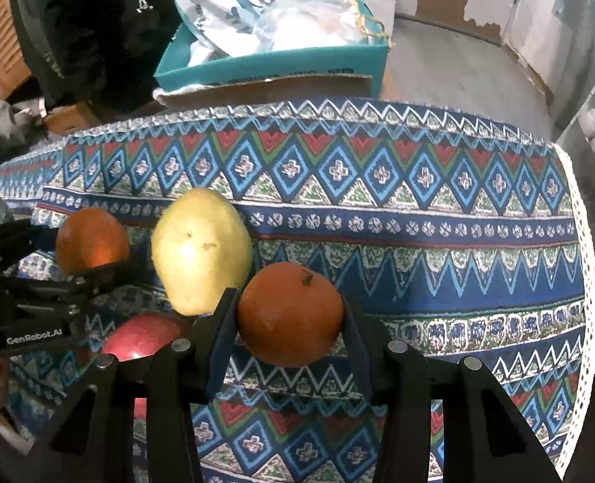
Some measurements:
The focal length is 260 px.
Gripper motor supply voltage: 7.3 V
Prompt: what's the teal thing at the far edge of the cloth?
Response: It's an open box with plastic-wrapped items in it.

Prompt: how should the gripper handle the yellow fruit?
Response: Gently, with light grip force.

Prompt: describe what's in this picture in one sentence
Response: A robot gripper is holding an orange fruit over a blue patterned cloth, with more fruit and a second gripper on the left and a teal box of plastic-wrapped stuff at the back.

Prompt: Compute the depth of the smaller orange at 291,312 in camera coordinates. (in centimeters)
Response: 9.7

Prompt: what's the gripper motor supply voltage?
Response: The gripper motor supply is 7.3 V.

